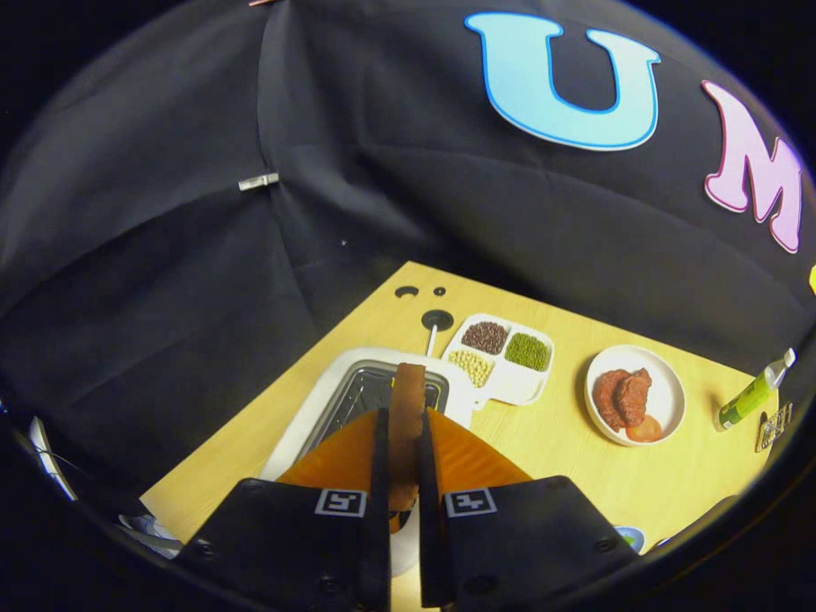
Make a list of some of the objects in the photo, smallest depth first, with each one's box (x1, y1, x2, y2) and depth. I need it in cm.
brown meat piece: [614, 368, 652, 428]; 31.2 cm
brown meat piece: [593, 369, 631, 431]; 34.8 cm
white divided plate: [442, 313, 555, 410]; 37.9 cm

